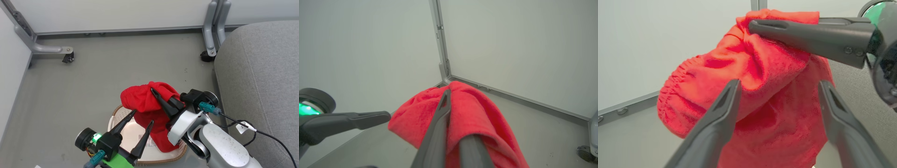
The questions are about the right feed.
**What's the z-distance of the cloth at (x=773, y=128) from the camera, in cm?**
14.9 cm.

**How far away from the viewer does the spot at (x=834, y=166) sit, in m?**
0.585 m.

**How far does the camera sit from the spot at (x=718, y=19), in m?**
0.780 m.

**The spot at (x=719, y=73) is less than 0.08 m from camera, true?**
No.

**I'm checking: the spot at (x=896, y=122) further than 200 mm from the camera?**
Yes.

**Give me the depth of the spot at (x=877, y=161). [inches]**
2.3 in.

